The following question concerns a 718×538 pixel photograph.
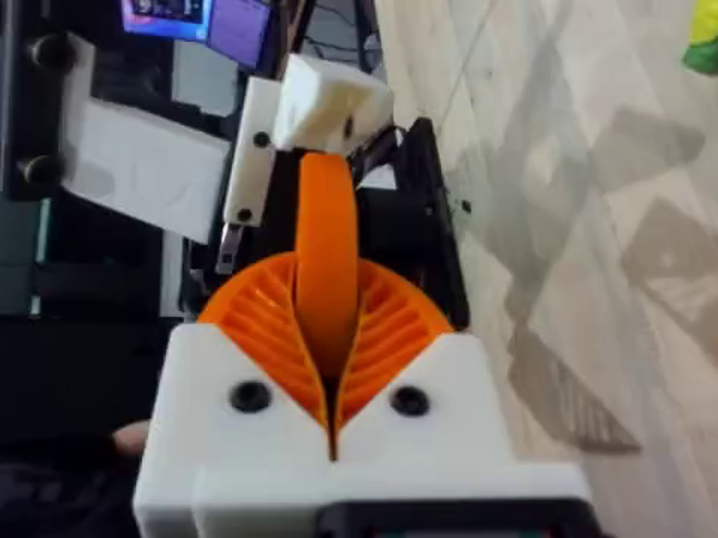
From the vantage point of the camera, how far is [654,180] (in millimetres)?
270

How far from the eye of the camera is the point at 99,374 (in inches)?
49.43

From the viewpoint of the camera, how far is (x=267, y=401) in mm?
132

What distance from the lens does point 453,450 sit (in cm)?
12.3

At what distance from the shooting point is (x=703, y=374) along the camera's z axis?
24.1 cm

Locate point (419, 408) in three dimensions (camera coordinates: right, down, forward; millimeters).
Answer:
(14, 34, 134)

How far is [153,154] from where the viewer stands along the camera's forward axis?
0.943 ft

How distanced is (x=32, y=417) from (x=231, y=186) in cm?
118.5

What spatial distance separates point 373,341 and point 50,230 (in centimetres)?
263.0

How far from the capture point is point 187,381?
133 mm

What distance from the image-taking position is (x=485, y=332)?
15.70 inches

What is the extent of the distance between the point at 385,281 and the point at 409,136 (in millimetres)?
366

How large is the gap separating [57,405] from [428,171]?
111.2cm

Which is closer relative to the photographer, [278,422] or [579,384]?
[278,422]

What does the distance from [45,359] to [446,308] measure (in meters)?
1.137

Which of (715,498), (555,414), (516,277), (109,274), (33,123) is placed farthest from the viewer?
(109,274)

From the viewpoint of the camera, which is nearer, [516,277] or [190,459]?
[190,459]

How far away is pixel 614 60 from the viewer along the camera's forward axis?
0.298 meters

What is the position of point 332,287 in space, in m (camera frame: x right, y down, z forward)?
(-0.008, 0.006, 0.167)

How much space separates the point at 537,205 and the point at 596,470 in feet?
0.511

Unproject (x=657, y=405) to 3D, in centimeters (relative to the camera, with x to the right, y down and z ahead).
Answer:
(13.6, 6.3, 26.1)

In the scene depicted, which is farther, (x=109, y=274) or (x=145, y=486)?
(x=109, y=274)

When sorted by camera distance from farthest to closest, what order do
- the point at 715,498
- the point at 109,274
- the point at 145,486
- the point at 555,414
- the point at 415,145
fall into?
the point at 109,274
the point at 415,145
the point at 555,414
the point at 715,498
the point at 145,486
